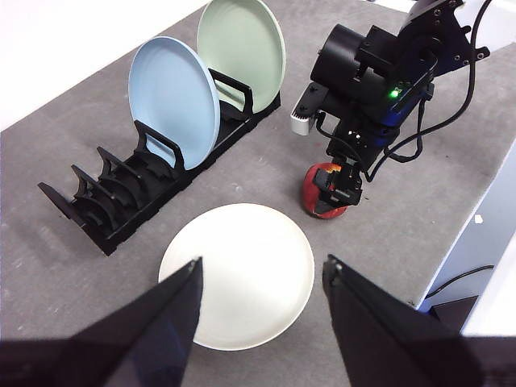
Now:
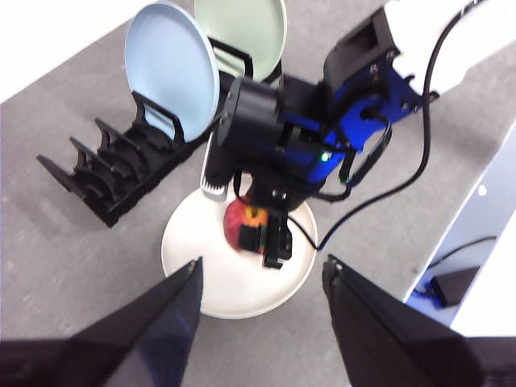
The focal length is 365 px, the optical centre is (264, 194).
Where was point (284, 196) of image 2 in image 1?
moved
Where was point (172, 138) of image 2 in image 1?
[172, 166]
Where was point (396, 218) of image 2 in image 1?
[393, 249]
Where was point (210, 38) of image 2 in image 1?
[210, 69]
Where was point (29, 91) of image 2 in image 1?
[33, 118]
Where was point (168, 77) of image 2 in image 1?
[170, 108]
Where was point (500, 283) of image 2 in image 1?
[497, 316]
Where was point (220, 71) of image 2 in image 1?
[221, 100]
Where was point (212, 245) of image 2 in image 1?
[210, 274]
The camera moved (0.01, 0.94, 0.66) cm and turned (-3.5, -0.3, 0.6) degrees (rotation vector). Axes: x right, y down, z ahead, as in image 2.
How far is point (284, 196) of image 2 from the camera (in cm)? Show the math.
Same point in image 1: it moved, so can't triangulate
Estimated depth ≈ 34.4 cm
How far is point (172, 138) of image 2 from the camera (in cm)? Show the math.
Same point in image 1: (172, 166)
Lens distortion: small
Without the rotation = (172, 166) rotated by (3.5, 0.3, -0.6) degrees = (173, 144)
Parallax in y = 144 − 138 = 6 px, too small to triangulate
Estimated depth ≈ 58.3 cm
